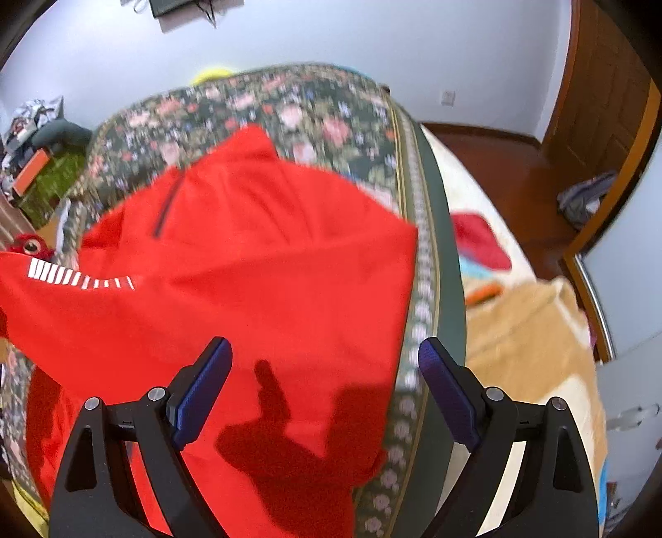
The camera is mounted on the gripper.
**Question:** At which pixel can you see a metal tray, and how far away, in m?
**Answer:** I don't see any metal tray in this image.

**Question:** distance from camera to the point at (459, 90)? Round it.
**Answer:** 1.02 meters

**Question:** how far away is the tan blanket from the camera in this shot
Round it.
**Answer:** 0.16 meters

